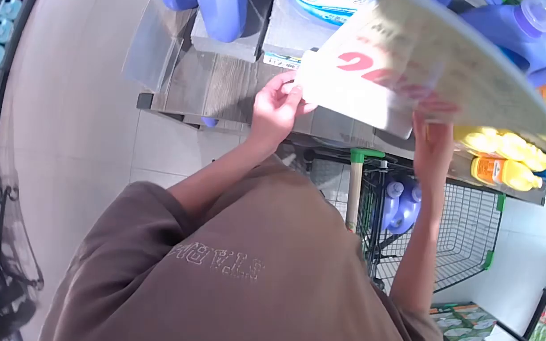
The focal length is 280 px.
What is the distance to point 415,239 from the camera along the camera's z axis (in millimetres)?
383

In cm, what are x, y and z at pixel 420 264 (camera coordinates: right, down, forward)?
(23.2, 14.4, 36.8)

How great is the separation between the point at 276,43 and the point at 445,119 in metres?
0.300

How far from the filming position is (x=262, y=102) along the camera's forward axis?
0.385 meters

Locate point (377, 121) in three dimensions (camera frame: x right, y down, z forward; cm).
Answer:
(17.2, -8.5, 43.2)

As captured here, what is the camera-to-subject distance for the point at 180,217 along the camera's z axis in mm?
368

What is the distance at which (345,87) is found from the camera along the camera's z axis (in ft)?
1.373

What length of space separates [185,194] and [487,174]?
77.7 cm

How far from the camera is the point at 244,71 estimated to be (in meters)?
0.627

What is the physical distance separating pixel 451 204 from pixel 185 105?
1199 mm

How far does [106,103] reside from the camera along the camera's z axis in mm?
1226

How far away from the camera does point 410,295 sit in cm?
36.5

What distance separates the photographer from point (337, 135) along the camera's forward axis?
2.170 feet

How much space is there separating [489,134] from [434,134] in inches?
11.42

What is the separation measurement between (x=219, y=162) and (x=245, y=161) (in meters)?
0.037

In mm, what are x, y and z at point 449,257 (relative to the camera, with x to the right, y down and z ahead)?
(797, 380, 1009)

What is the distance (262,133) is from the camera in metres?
0.371
